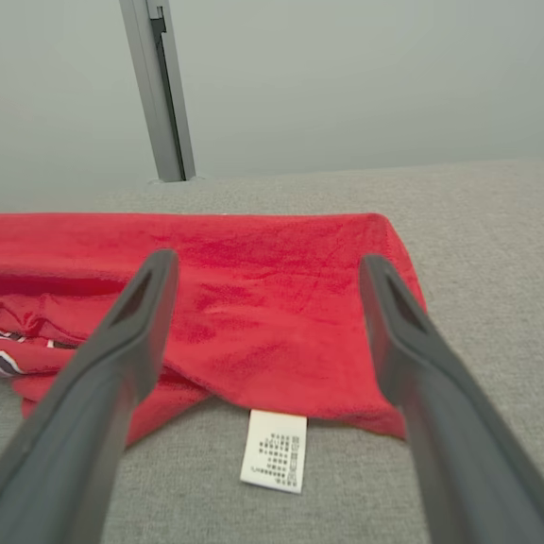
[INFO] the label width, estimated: 1.0 inches
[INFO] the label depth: 7.7 inches
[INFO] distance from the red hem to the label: 3.5 inches
